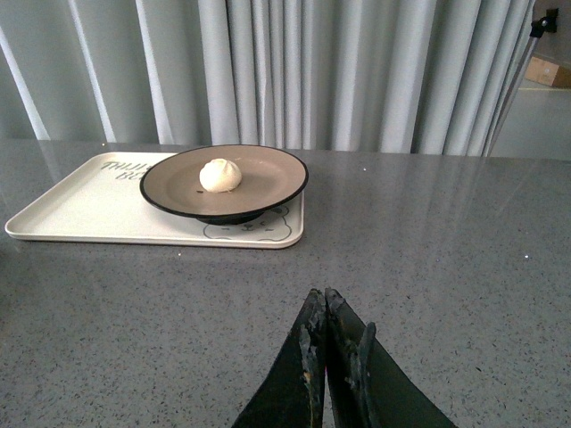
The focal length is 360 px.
Prompt: In this image, which is closer: the spot at (134, 222) or the spot at (417, 102)? Answer in JSON.
Response: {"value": "spot at (134, 222)"}

Prompt: Depth estimate for the spot at (542, 390), please. [cm] Round it. Answer in JSON.
Response: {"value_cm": 27}

Prompt: the camera and the spot at (274, 393) less than 13 cm apart? Answer in JSON.
Response: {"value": true}

Prompt: Give me the range from the camera to the spot at (278, 14). [cm] Round it. Answer in JSON.
Response: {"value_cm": 56}

